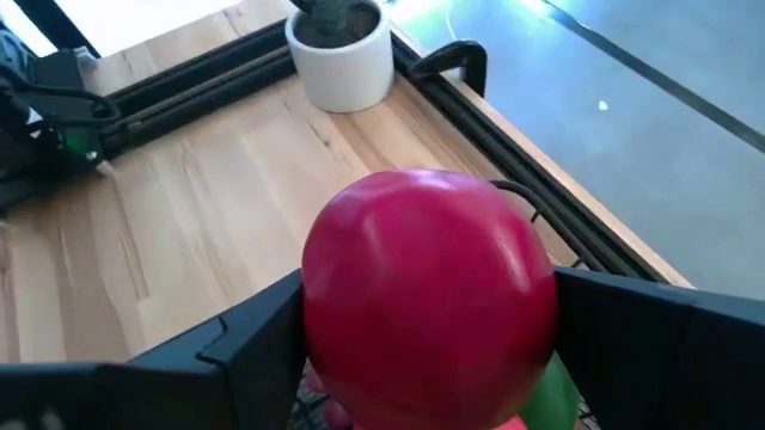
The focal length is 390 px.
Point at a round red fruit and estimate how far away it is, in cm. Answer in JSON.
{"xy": [426, 287], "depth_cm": 7.5}
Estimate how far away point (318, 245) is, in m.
0.09
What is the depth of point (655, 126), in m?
1.44
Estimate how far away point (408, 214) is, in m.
0.08
